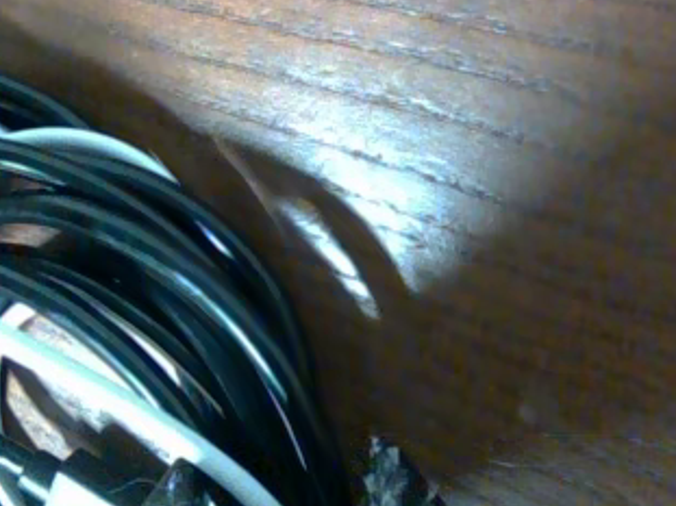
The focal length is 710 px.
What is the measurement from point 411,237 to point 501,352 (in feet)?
0.058

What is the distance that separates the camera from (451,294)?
87 mm

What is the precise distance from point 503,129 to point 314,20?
2.6 cm

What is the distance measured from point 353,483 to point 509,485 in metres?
0.021

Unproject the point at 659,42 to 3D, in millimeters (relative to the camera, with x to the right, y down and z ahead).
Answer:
(32, -21, 74)

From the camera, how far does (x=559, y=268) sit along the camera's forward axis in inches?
3.24

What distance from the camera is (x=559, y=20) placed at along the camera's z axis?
0.250 ft

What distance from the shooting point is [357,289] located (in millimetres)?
92

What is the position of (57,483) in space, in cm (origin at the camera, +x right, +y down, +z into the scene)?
(-4.1, 3.4, 9.9)

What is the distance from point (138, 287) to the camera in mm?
92

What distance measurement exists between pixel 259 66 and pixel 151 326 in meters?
0.036

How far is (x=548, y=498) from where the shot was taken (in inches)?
3.52

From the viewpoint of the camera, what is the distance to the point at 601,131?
77mm

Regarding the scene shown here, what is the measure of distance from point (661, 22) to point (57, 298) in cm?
7.6

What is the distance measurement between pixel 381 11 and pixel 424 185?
0.068ft

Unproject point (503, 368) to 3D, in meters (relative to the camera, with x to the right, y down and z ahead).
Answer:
(0.020, 0.014, 0.087)

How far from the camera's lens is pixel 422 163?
85 millimetres

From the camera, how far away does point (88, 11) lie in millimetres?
96
